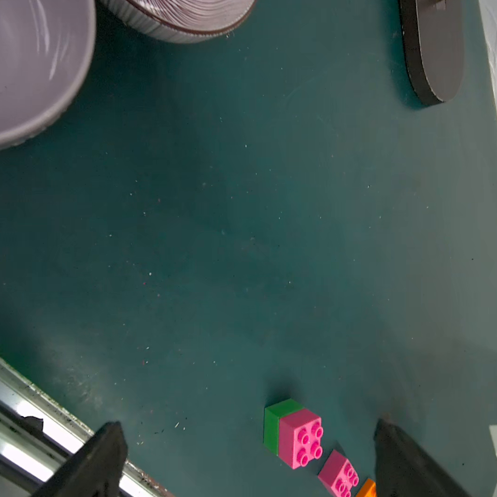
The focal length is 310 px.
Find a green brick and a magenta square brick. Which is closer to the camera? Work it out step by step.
Green brick: at (289, 406), depth ~ 28.1 cm
Magenta square brick: at (338, 476), depth ~ 32.0 cm
Comparison: 28.1 < 32.0
Answer: green brick
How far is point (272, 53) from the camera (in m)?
0.262
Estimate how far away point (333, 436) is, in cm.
33.9
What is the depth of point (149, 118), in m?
0.205
